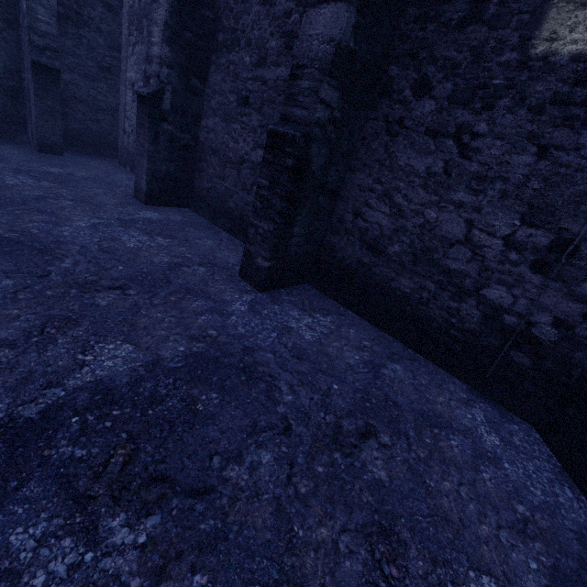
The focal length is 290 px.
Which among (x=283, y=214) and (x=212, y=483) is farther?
(x=283, y=214)

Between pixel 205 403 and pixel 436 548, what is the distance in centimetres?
199

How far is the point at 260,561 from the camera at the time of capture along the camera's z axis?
1687 millimetres

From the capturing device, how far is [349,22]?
3.35 m

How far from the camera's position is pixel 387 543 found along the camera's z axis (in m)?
1.96

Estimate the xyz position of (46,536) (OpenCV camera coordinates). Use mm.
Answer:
(-1288, 1264, 1529)

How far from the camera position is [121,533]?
1624mm

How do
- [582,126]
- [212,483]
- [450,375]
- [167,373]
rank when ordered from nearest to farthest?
1. [212,483]
2. [167,373]
3. [582,126]
4. [450,375]

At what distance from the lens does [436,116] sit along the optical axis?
12.3ft

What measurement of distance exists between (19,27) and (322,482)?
41.3ft

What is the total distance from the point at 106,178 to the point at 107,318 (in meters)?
6.87

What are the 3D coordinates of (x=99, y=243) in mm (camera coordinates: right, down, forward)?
(-3034, -782, 4590)

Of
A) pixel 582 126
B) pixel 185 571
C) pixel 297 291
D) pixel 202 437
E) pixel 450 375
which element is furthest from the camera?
pixel 297 291

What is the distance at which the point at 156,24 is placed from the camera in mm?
5723

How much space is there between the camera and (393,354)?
13.6ft

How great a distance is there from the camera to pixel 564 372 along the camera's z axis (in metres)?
3.32

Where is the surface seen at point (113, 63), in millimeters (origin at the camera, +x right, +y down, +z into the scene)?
(-5877, -7492, 9570)

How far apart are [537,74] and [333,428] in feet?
13.8

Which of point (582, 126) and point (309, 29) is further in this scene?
point (309, 29)

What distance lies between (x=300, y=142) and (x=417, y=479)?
382 centimetres

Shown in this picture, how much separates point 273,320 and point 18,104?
10684 millimetres

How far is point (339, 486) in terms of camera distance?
2219 mm

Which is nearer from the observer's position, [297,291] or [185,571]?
[185,571]
